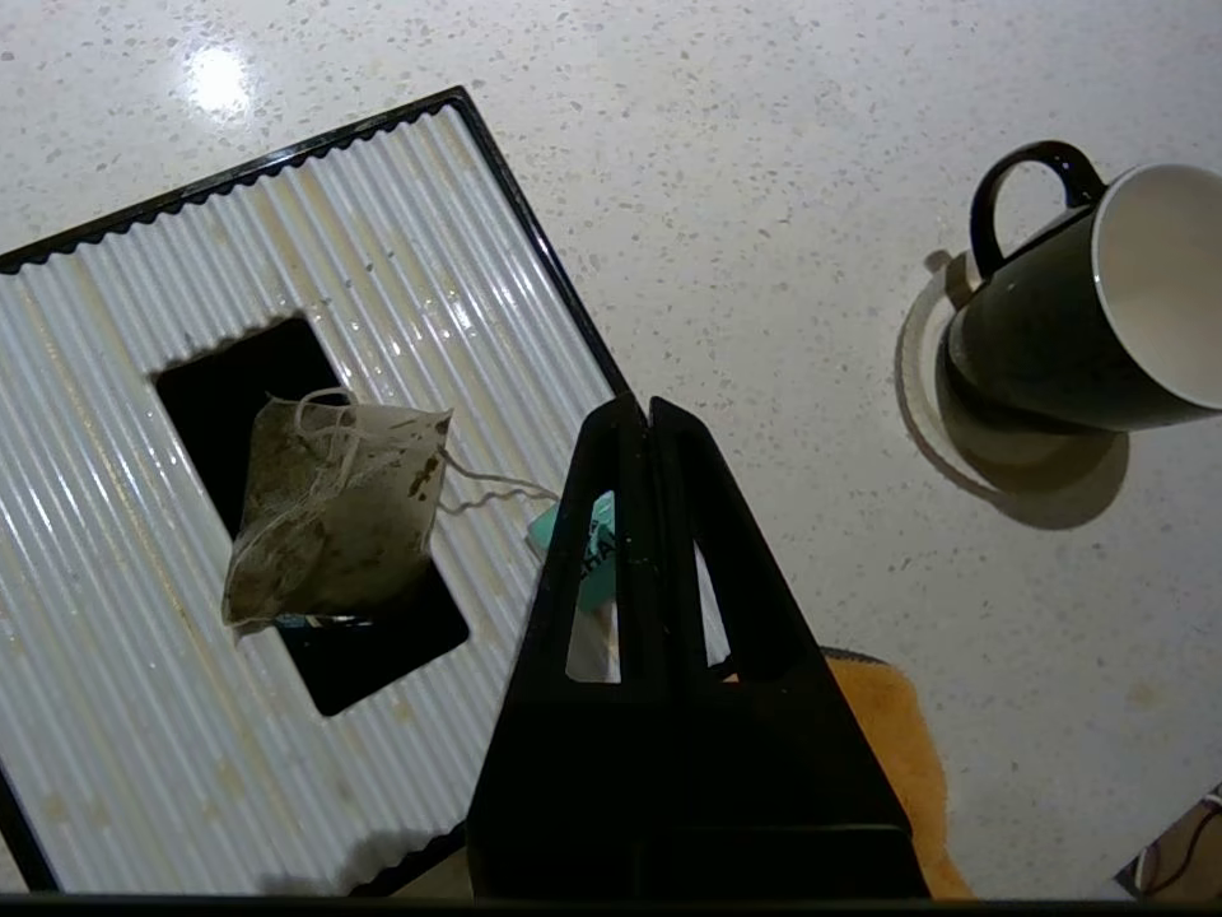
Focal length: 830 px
[request] Am I right that the tea bag is wider than 5 cm?
[reply] nope
[request] The tea bag is how far from the camera?
[reply] approx. 14.0 cm
